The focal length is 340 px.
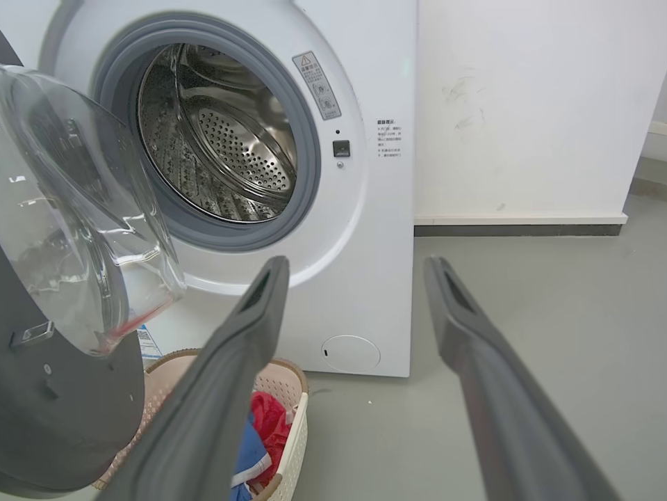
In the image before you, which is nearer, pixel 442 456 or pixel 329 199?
pixel 329 199

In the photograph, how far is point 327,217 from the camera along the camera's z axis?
1.708 ft

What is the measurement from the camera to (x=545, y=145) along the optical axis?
938mm

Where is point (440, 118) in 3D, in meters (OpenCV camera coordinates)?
(0.304, -0.376, 0.961)

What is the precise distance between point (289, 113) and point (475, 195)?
786 millimetres

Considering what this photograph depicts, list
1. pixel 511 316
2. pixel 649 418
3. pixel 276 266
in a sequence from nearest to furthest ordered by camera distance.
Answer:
pixel 276 266 < pixel 649 418 < pixel 511 316

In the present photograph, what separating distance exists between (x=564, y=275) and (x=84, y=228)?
3.466 ft

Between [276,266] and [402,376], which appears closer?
[276,266]

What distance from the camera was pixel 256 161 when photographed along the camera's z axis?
0.899m

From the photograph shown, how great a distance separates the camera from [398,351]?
0.634 metres

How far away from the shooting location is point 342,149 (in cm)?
45.9

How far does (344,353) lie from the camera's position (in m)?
0.661

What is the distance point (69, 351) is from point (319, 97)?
0.361 meters

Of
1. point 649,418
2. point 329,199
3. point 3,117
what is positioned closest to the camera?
point 3,117

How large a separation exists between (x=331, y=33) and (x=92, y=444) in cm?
42.6

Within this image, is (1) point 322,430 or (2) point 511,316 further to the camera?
(2) point 511,316

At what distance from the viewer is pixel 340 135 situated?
17.71 inches

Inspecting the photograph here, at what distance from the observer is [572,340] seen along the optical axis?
0.733 m

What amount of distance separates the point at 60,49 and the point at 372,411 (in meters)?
0.755

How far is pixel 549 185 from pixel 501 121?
0.251m

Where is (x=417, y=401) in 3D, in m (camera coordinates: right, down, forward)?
(0.163, 0.294, 0.659)

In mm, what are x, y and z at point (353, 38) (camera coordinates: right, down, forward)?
(21, -233, 372)

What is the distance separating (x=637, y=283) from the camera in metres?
0.851
